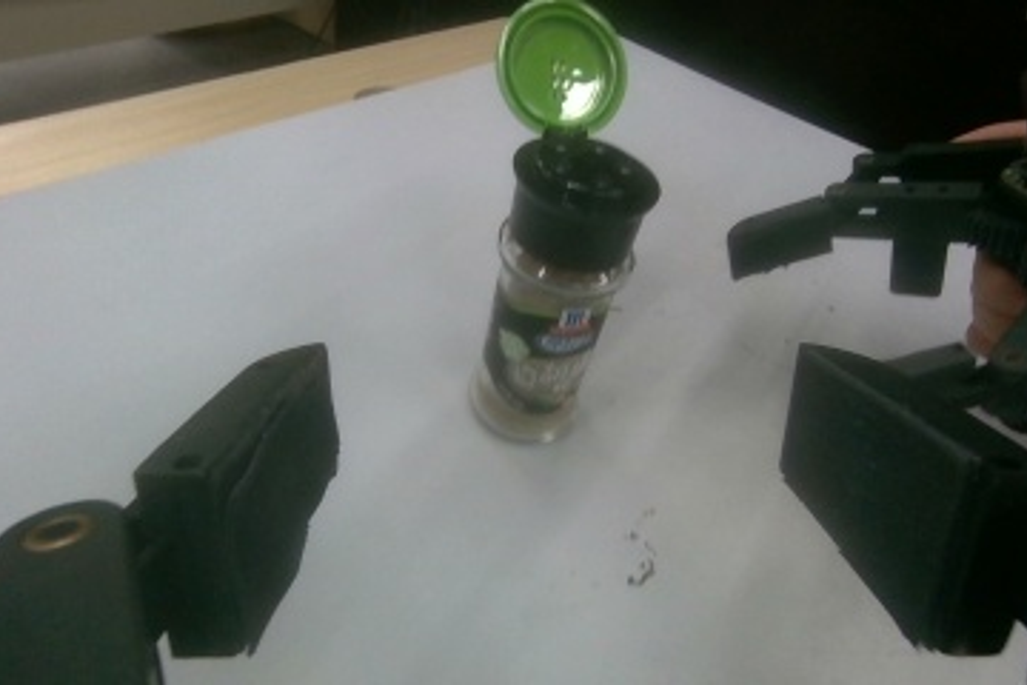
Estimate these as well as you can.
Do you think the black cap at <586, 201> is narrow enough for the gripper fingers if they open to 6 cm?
Yes.
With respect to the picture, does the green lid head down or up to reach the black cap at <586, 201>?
Down.
